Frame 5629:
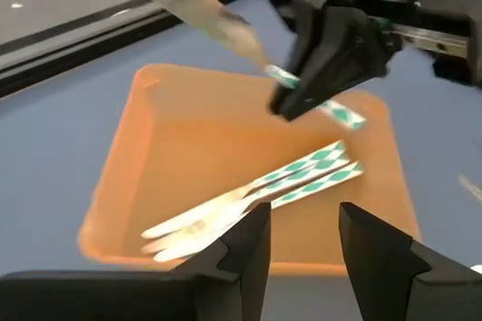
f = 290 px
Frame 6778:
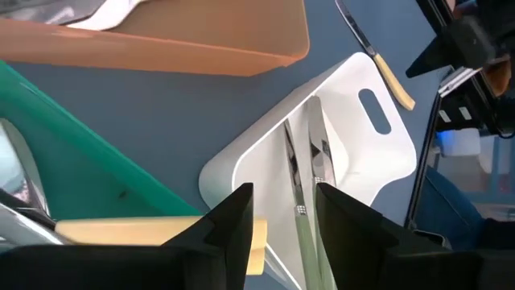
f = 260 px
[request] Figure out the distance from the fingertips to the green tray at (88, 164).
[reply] 5.8 inches.
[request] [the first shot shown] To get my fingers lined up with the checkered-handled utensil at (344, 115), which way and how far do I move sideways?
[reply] Right: 1.5 inches.
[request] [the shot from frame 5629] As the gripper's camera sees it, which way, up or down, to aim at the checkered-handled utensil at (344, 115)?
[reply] Up.
